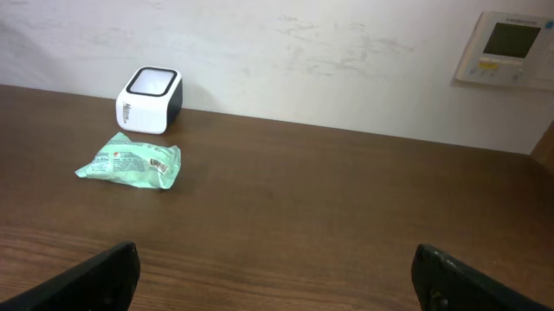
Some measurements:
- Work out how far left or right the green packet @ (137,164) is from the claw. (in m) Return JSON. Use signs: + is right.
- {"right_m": -0.175}
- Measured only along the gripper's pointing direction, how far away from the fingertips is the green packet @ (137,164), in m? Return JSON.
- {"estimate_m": 0.243}
